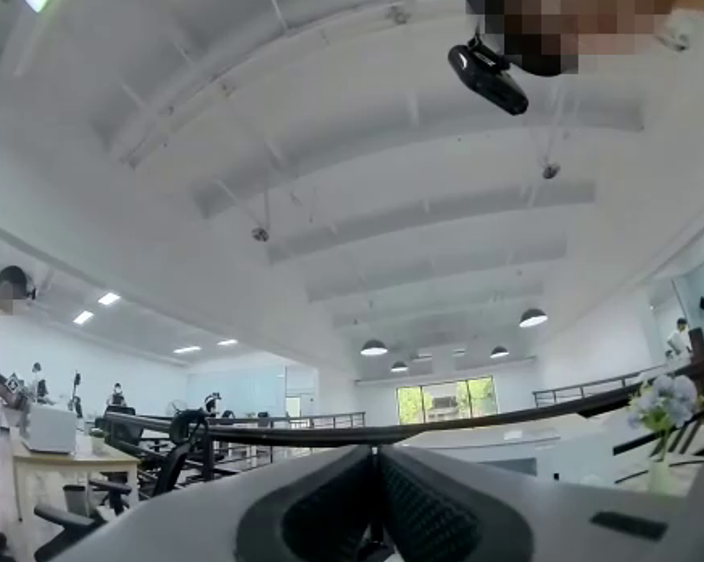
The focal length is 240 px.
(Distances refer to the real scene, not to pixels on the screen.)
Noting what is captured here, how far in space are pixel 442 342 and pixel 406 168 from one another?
5.366 meters

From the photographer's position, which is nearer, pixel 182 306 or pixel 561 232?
pixel 182 306

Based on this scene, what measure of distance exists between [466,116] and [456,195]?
48.27 inches

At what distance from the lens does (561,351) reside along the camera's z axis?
15.953 ft

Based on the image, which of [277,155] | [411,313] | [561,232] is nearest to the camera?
[277,155]

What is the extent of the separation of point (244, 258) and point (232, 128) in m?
2.258

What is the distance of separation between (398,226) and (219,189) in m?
2.574

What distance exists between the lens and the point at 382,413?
21.470 ft

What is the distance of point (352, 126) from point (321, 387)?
18.222 feet

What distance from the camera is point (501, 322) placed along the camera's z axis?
6.158 m

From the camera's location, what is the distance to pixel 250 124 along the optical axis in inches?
89.61

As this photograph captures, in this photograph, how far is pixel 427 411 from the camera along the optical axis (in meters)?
6.188

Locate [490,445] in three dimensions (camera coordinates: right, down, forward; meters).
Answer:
(0.261, 0.304, 0.348)

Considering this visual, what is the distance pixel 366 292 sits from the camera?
519.1cm

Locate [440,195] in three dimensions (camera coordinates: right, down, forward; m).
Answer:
(1.242, -1.253, 3.316)

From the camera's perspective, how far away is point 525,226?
3.660m

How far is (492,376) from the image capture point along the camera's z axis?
6.158 metres

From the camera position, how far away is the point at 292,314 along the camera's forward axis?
5088 mm

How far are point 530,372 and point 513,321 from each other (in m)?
1.771

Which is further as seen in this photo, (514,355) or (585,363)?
(514,355)

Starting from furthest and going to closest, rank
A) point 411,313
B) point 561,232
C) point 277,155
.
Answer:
point 411,313 > point 561,232 > point 277,155

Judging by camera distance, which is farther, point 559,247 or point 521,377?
point 521,377

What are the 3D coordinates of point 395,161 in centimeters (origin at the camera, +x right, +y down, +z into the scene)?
(50.6, -146.3, 284.0)
